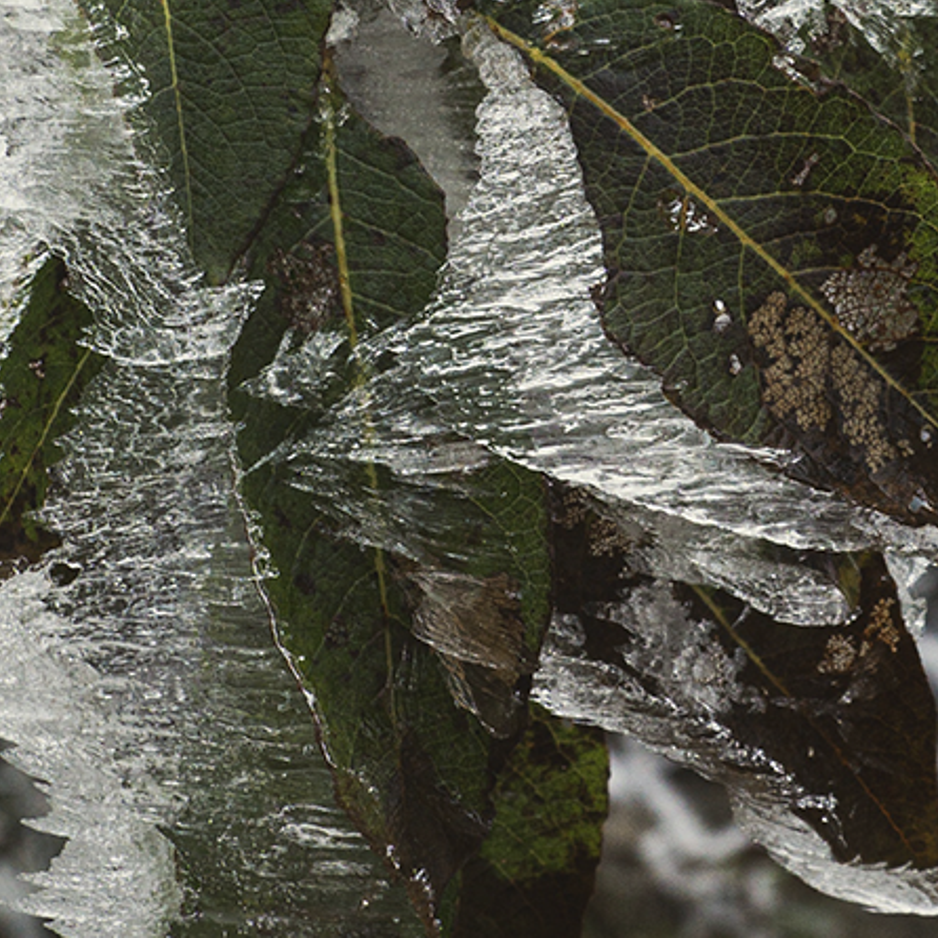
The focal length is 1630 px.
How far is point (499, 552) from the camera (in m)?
0.155
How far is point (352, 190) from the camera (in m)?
0.159
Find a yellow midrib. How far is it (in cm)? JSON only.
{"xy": [751, 249], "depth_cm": 15.1}
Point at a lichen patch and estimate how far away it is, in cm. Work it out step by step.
Pixel: (819, 379)
Edges: (758, 310), (892, 461)
Span in pixels = √((892 − 758)² + (461 − 310)²) = 202 px
Physical span ≈ 1.9 cm
Distance = focal length × physical span ÷ span in pixels = 1630 × 1.9 ÷ 202 = 15.3 cm
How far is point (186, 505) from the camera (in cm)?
16.4
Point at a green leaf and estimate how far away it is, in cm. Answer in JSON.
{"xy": [798, 263], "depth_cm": 15.0}
